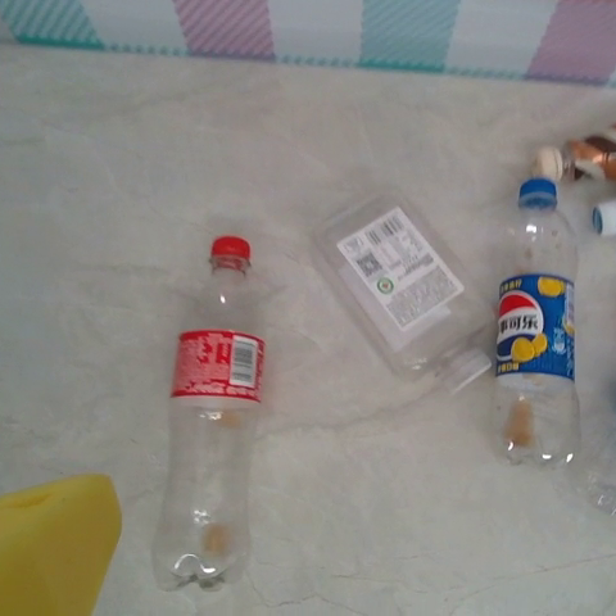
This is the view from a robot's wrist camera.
- Gripper needs to go left or right to reach the bottle at (537, 403)? Answer in JSON.
- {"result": "right"}
- how far till the fingertips are even with the bottle at (537, 403)
(Unit: centimeters) Answer in JSON.
- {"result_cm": 21.7}
